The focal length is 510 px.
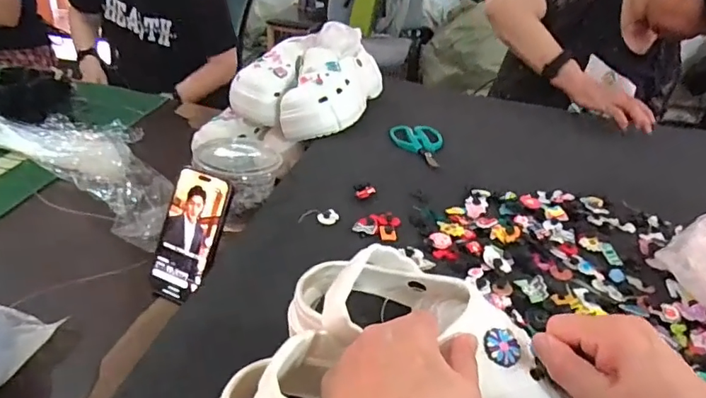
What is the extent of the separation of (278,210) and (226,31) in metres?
0.864

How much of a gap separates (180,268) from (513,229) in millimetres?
404

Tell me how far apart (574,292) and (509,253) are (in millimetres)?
79

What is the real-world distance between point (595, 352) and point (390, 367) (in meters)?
0.133

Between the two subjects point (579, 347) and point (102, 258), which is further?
point (102, 258)

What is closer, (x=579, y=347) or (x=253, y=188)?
(x=579, y=347)

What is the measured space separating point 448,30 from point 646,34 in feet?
3.369

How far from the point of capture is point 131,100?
109.5cm

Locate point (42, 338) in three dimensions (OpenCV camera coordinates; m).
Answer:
(-0.328, 0.147, 0.539)

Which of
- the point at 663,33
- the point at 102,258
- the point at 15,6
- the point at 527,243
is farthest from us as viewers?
the point at 15,6

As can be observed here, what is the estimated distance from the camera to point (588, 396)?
305 mm

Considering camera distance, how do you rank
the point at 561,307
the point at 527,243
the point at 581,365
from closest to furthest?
1. the point at 581,365
2. the point at 561,307
3. the point at 527,243

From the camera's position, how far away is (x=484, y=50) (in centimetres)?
188.5

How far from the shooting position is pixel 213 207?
615 millimetres

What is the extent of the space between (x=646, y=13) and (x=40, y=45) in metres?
1.775

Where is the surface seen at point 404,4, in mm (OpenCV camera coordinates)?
(239, -904, 2378)

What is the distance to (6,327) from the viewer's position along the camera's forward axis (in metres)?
0.507

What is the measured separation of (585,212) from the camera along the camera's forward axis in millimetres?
667

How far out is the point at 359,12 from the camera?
2.356m

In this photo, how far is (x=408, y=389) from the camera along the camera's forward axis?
26.2 cm

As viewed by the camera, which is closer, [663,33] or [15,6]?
[663,33]

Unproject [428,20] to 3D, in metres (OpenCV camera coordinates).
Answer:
(0.368, -0.869, 2.496)

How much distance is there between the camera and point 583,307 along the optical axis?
1.687 ft
